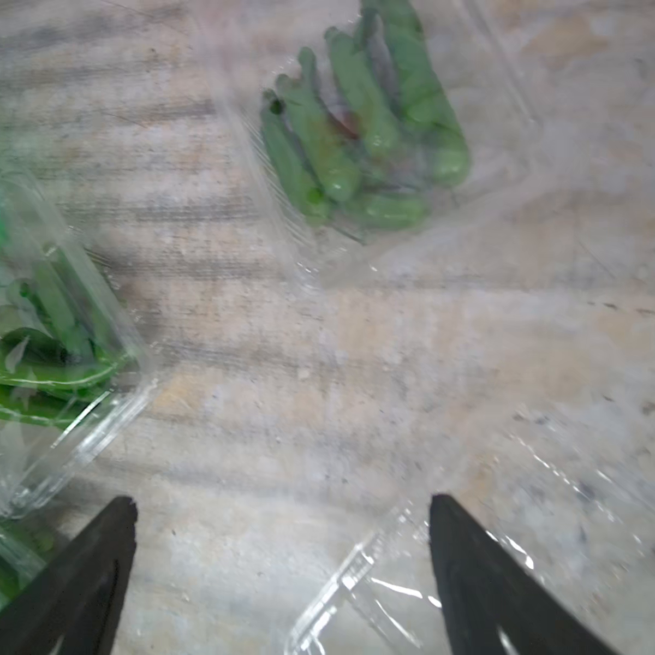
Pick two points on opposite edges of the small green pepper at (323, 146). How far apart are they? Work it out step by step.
Physical span ≈ 8.0 cm
Edge pixels: (297, 79), (345, 201)
Span in the image = √((345 - 297)² + (201 - 79)²) = 131 px
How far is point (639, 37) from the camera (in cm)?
20.4
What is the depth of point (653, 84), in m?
0.201
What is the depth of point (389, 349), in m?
0.229
